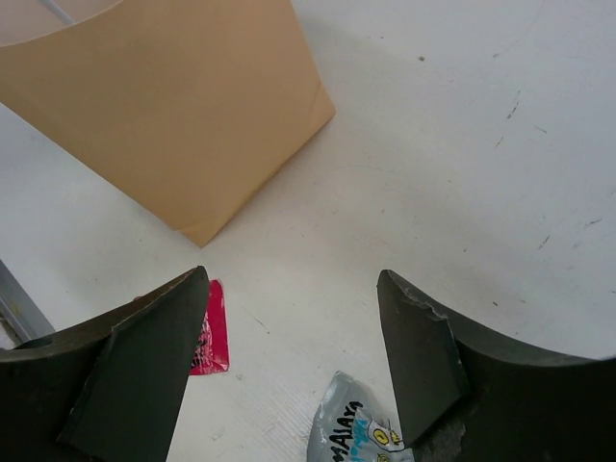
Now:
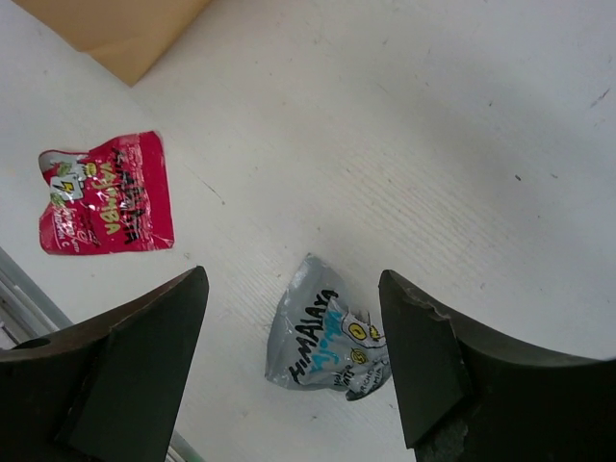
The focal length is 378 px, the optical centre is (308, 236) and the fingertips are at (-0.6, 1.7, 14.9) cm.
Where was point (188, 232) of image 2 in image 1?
[240, 357]
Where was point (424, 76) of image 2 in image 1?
[414, 232]
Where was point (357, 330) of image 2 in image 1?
[380, 435]
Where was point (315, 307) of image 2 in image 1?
[345, 417]
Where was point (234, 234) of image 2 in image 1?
[277, 357]
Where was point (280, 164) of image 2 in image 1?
[311, 301]
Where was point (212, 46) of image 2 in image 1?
[261, 218]
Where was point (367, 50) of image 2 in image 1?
[371, 217]
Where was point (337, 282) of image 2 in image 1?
[361, 395]
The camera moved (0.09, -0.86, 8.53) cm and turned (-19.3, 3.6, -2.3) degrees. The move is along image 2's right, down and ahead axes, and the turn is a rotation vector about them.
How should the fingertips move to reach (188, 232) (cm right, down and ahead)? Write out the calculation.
Same point in image 1: (240, 357)
Lens distortion: small
Without the rotation = (240, 357) rotated by (19.3, -3.6, 2.3) degrees = (217, 223)
Disparity in x = 217 - 188 = 29 px
Pixels from centre = 217 - 308 = -91 px
Depth = (focal length * move right - pixels from centre * move ahead) / disparity = (378 * 0.09 - (-91) * 8.53) / 29 = (34.02 - (-776.23)) / 29 = 810.25 / 29 = 27.9 cm
Right of the camera = (x - centre x) * depth / focal length = (188 - 308) * 27.9 / 378 = -8.9 cm
Down from the camera = (y - centre y) * depth / focal length = (232 - 236) * 27.9 / 378 = -0.3 cm
From the fingertips = (right, down, depth) - fingertips = (-8.9, -0.3, 27.9) - (-0.6, 1.7, 14.9) = (-8.3, -2.0, 13.0) cm
Between the fingers? no
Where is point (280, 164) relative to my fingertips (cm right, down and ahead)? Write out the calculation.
Same point in image 1: (311, 301)
Lens distortion: small
Without the rotation = (311, 301) rotated by (19.3, -3.6, 2.3) degrees = (287, 172)
Disparity in y = 172 - 164 = 8 px, too small to triangulate
Depth by eye: about 26.9 cm
Right of the camera = (x - centre x) * depth / focal length = (280 - 308) * 26.9 / 378 = -2.0 cm
Down from the camera = (y - centre y) * depth / focal length = (164 - 236) * 26.9 / 378 = -5.1 cm
From the fingertips = (right, down, depth) - fingertips = (-2.0, -5.1, 26.9) - (-0.6, 1.7, 14.9) = (-1.4, -6.8, 12.0) cm
Between the fingers? no
